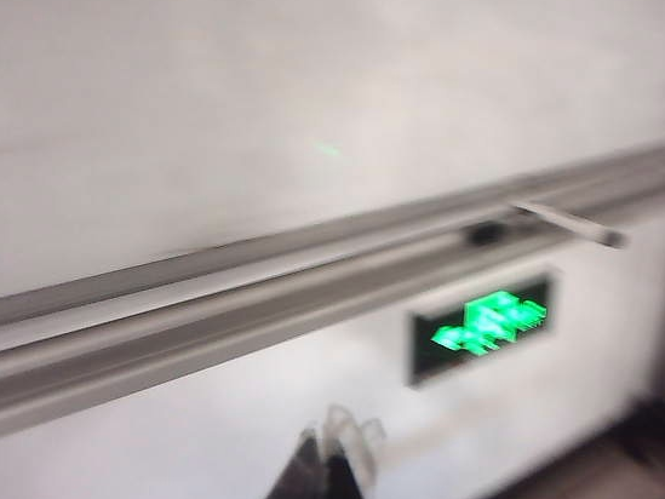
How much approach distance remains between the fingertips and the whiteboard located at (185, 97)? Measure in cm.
18.0 cm
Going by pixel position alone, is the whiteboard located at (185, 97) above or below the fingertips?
above
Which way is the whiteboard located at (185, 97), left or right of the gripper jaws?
left
